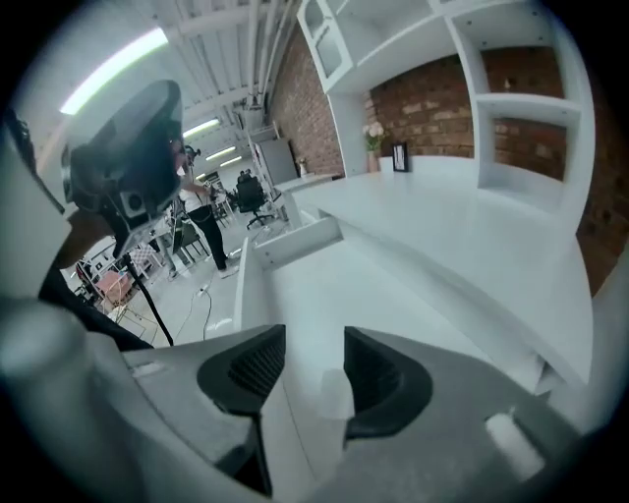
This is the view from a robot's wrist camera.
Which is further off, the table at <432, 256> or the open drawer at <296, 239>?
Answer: open drawer
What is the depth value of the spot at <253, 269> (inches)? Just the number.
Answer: 12.8
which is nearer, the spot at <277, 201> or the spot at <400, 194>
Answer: spot at <400, 194>
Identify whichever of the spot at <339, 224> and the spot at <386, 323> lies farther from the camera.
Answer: spot at <339, 224>
